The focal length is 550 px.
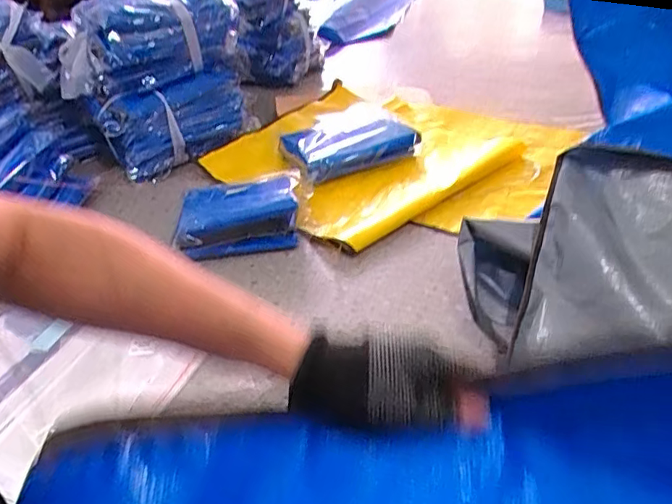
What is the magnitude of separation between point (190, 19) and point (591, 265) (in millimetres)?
966

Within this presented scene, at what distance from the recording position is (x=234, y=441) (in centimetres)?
32.3

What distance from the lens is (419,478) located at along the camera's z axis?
323 millimetres

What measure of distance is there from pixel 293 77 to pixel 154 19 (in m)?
0.618

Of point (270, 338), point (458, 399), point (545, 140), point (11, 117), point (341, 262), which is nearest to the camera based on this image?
point (458, 399)

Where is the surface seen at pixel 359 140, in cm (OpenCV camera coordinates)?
(5.1, -24.1, 117.4)

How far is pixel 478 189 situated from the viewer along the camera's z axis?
1.172m

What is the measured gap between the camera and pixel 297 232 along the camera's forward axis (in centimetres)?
102.8

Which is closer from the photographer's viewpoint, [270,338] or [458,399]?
[458,399]

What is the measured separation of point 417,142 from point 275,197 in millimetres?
421

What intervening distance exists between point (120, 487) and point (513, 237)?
634 mm

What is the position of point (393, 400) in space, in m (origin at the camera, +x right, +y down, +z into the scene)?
(0.034, 0.089, 0.326)

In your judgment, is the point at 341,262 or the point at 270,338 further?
the point at 341,262

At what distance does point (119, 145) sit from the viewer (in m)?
1.239

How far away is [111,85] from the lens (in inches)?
46.86

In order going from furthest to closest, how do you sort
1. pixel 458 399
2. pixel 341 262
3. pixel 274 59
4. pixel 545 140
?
pixel 274 59 > pixel 545 140 > pixel 341 262 > pixel 458 399

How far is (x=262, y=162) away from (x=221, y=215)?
0.329 metres

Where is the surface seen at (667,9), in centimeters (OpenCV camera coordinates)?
(42.3, -30.9, 69.6)

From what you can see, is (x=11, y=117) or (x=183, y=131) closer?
(x=11, y=117)

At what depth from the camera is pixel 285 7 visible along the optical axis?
157.5 centimetres

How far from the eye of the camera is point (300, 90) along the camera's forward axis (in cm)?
165.7

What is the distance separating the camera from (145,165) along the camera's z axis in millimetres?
1238

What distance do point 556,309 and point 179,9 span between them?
0.977 m
